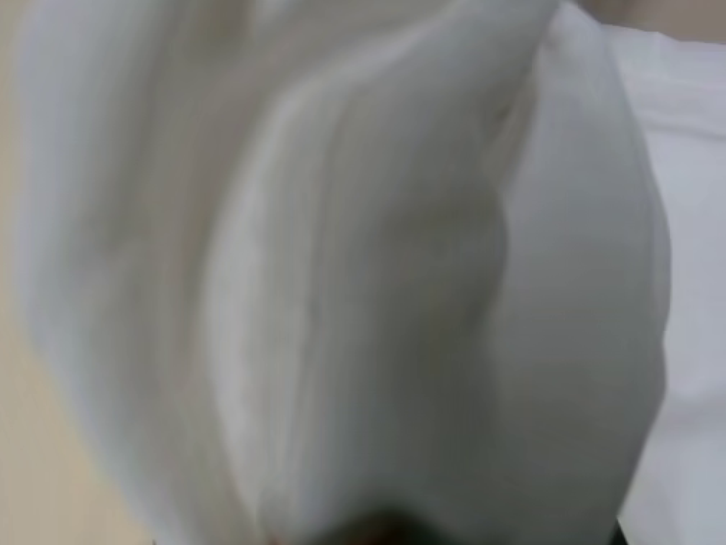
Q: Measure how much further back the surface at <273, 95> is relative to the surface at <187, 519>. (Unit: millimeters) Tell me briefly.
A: Around 27 millimeters, I think.
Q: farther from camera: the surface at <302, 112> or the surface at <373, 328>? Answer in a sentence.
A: I'd go with the surface at <302, 112>.
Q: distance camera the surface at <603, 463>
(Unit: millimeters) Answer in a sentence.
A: That's 121 millimeters.
